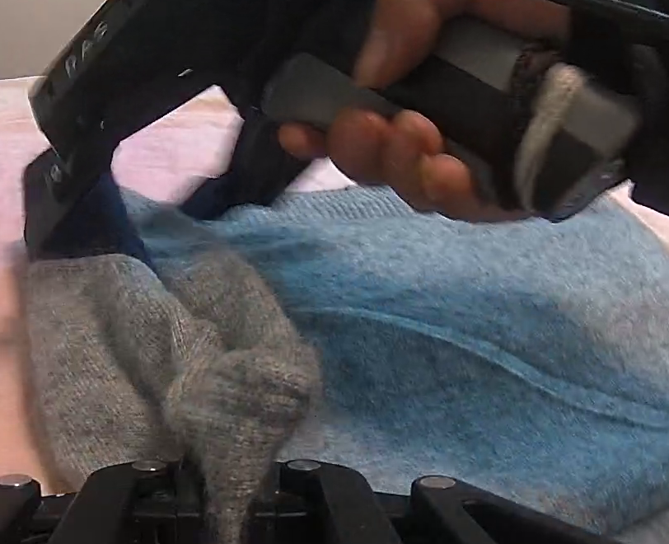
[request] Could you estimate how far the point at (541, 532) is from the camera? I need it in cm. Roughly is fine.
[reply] Approximately 8 centimetres.
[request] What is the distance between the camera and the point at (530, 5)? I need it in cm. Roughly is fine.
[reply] Somewhere near 16 centimetres.
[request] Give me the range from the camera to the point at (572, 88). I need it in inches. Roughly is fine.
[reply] Close to 6 inches.
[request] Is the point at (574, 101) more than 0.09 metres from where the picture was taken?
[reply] yes
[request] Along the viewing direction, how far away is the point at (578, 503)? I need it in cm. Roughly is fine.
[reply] Roughly 17 centimetres.
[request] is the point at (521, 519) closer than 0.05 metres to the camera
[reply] no
